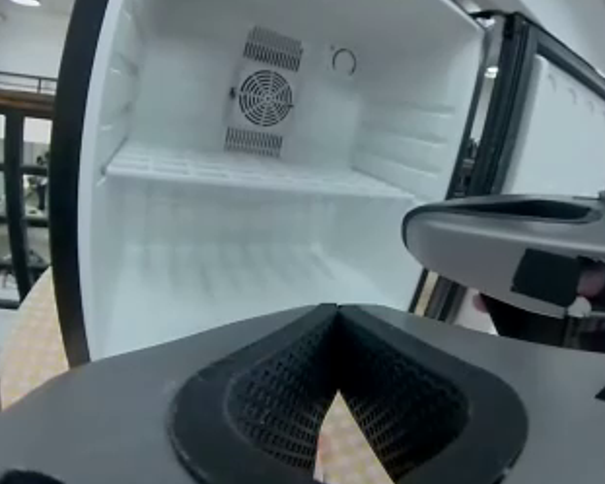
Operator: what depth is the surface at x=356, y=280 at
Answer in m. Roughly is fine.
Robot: 0.48
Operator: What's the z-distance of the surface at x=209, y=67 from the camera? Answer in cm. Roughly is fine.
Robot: 34
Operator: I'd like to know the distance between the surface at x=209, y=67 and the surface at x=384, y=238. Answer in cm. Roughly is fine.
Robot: 35
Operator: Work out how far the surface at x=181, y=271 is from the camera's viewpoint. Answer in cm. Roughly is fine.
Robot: 41
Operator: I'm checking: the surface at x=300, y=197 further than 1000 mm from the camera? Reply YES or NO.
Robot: NO
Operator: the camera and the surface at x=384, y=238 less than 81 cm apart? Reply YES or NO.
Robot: YES
